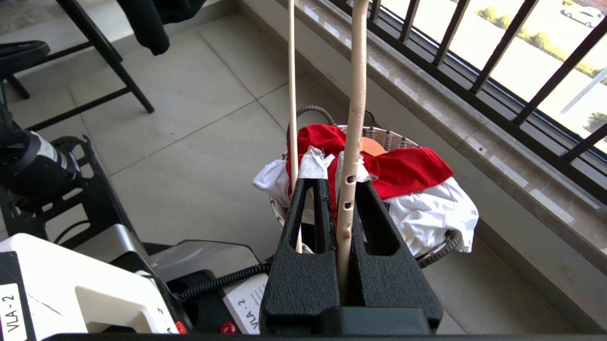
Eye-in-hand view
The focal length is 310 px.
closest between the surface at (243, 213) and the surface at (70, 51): surface at (243, 213)
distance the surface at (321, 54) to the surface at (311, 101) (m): 0.184
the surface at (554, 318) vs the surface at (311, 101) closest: surface at (554, 318)
